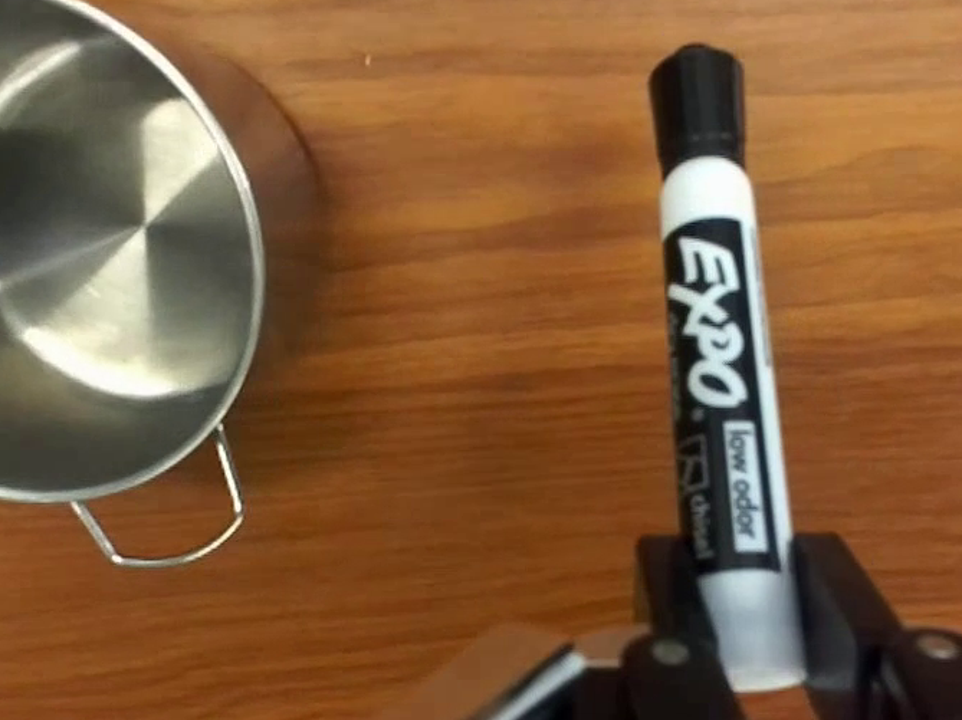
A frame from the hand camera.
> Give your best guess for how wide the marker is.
Close to 1.6 centimeters.
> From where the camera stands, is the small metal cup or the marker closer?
The marker is nearer the lens.
